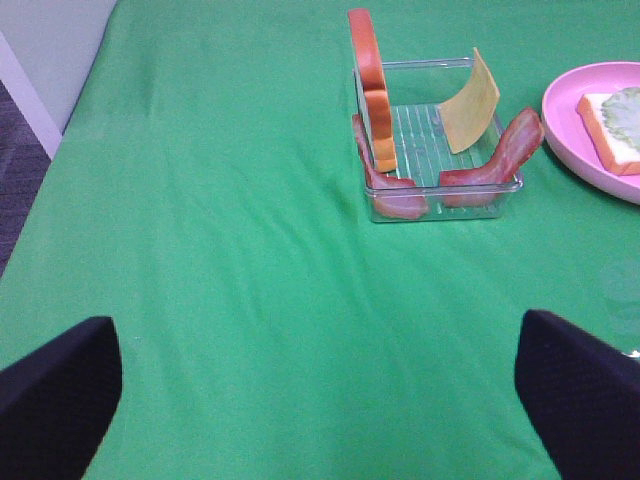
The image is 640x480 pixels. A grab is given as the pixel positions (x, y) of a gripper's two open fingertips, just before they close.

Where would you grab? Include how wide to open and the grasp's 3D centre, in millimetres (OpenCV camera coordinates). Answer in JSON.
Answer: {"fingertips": [[457, 75], [499, 125]], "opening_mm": 88, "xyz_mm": [162, -121, 504]}

